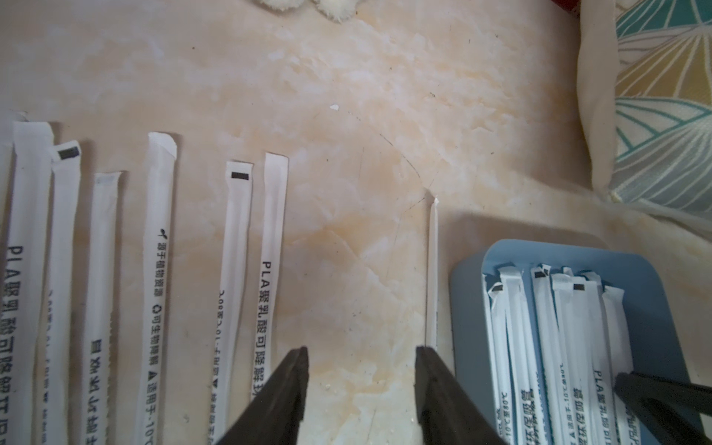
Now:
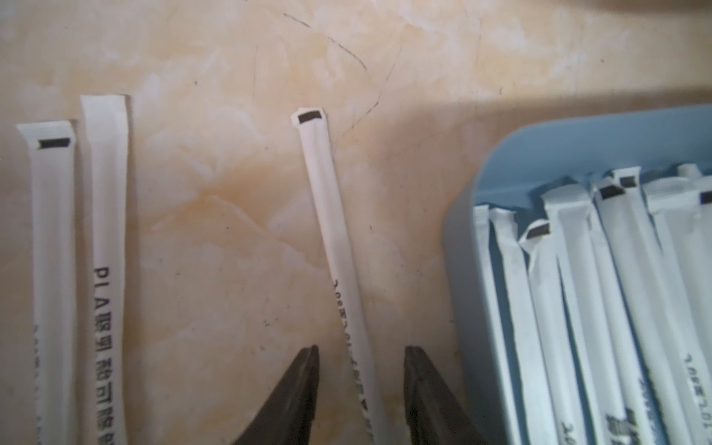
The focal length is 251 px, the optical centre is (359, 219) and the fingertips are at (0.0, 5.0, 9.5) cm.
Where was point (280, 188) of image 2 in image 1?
[369, 234]
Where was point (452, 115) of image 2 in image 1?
[460, 214]
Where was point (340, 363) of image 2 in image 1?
[392, 345]
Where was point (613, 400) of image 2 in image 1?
[524, 382]
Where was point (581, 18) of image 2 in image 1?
[522, 179]
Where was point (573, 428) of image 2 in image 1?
[506, 395]
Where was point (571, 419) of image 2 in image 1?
[506, 391]
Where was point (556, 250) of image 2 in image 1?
[505, 300]
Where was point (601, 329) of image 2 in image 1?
[522, 343]
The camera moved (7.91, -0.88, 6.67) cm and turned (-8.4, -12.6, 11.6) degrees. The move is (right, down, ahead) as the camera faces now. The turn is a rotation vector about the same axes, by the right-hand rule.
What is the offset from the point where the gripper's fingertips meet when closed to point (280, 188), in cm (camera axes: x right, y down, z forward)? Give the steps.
Match in image 1: (369, 234)
Lens distortion: small
With the camera's turn undone = (369, 234) rotated by (8.4, 12.6, -11.6) degrees = (425, 189)
Disparity in x = 425 - 280 = 145 px
Pixels from centre = 425 - 359 = 66 px
Depth = (focal length * move right - pixels from centre * move ahead) / disparity = (251 * 7.91 - 66 * 6.67) / 145 = (1985.41 - 440.22) / 145 = 1545.19 / 145 = 10.7 cm
Right of the camera = (x - centre x) * depth / focal length = (280 - 359) * 10.7 / 251 = -3.4 cm
Down from the camera = (y - centre y) * depth / focal length = (188 - 219) * 10.7 / 251 = -1.3 cm
From the fingertips = (right, down, depth) - fingertips = (-3.4, -1.3, 10.7) - (0.0, 5.0, 9.5) = (-3.4, -6.3, 1.2) cm
Is that point where the fingertips would close? no
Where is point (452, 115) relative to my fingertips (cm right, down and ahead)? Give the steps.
Match in image 1: (460, 214)
Lens distortion: small
With the camera's turn undone = (460, 214) rotated by (8.4, 12.6, -11.6) degrees = (527, 144)
Disparity in x = 527 - 452 = 75 px
Pixels from centre = 527 - 359 = 168 px
Depth = (focal length * move right - pixels from centre * move ahead) / disparity = (251 * 7.91 - 168 * 6.67) / 75 = (1985.41 - 1120.56) / 75 = 864.85 / 75 = 11.5 cm
Right of the camera: about 4.3 cm
Down from the camera: about -4.5 cm
From the fingertips = (right, down, depth) - fingertips = (4.3, -4.5, 11.5) - (0.0, 5.0, 9.5) = (4.3, -9.5, 2.0) cm
Is that point where the fingertips would close? no
